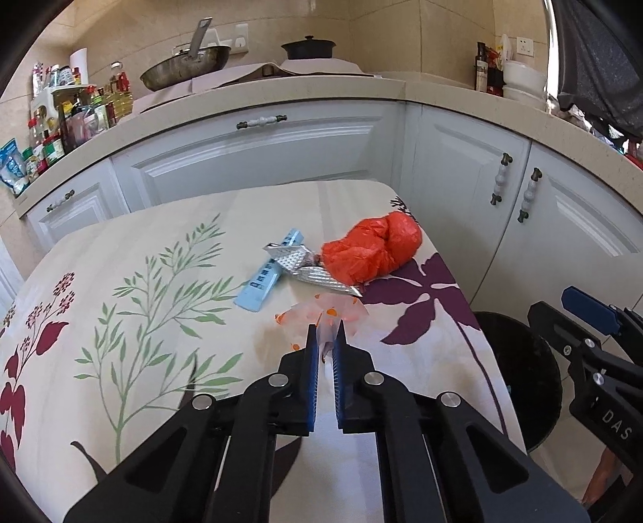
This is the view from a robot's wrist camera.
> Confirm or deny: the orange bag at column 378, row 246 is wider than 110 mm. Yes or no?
no
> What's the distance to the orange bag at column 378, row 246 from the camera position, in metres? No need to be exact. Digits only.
0.17
